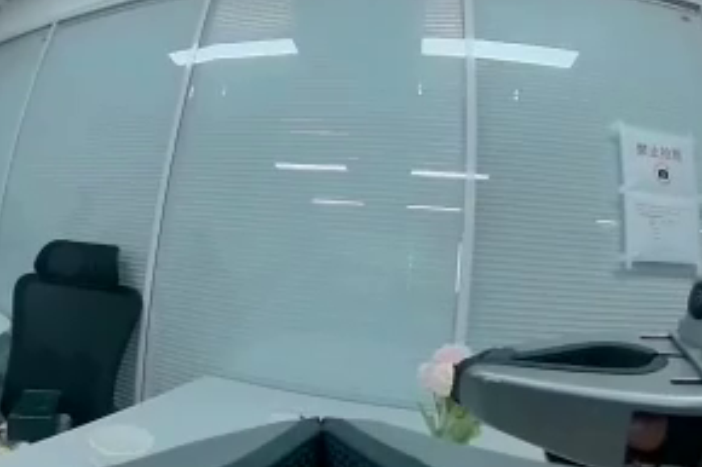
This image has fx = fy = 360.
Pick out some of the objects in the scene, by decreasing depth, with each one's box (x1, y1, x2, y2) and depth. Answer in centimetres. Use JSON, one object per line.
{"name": "fluorescent ceiling light", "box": [421, 39, 579, 70], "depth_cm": 120.0}
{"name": "white paper sign", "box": [625, 191, 700, 269], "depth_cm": 99.5}
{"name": "pink flower", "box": [419, 361, 455, 399], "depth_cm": 48.1}

